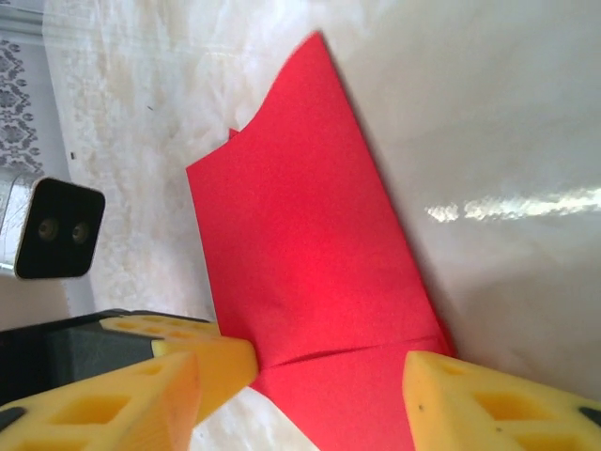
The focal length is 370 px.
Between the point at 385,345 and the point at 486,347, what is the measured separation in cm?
3.0

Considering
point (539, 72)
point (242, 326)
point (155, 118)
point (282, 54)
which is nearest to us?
point (539, 72)

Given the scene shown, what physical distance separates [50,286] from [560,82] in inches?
7.80

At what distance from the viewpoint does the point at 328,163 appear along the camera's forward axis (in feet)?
0.40

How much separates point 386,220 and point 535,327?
0.04 meters

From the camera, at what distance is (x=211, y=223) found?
17.4 cm

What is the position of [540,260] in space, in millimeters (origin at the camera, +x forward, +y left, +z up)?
(79, -51, -7)

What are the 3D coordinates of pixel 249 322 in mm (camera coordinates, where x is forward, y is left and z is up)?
(155, 22, -39)

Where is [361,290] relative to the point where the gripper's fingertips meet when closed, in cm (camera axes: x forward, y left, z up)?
(2.3, -1.8, 1.6)

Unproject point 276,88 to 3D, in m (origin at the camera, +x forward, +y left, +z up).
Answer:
(0.137, 0.009, 0.052)

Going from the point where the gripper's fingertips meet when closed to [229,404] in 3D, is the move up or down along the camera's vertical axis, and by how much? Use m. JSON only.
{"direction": "down", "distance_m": 0.071}

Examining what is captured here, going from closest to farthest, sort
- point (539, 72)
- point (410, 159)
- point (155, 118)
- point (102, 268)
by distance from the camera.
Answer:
point (539, 72)
point (410, 159)
point (155, 118)
point (102, 268)

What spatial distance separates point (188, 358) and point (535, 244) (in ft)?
0.27

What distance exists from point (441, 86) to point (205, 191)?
0.12m

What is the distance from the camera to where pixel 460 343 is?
0.10 metres

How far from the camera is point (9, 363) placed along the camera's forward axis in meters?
0.12

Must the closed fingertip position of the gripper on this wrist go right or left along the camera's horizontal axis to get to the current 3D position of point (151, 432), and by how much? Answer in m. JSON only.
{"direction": "left", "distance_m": 0.028}

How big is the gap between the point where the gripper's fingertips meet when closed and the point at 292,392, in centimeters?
5.6

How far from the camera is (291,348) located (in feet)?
0.46

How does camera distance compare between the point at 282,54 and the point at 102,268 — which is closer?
the point at 282,54

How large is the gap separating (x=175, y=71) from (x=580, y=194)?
0.673 feet

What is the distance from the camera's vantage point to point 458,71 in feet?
0.28

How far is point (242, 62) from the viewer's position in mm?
155

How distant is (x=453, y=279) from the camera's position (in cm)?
9.6

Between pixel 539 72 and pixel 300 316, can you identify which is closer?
pixel 539 72

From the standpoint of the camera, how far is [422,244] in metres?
0.10

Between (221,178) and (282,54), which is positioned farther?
(221,178)
